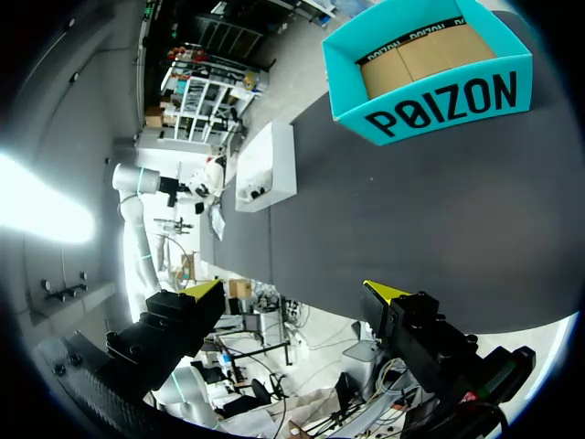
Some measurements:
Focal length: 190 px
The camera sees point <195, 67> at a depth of 2.24 m.
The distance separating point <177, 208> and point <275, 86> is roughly 3.39 m.
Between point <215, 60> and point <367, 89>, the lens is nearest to point <367, 89>.
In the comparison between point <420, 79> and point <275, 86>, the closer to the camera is point <420, 79>.
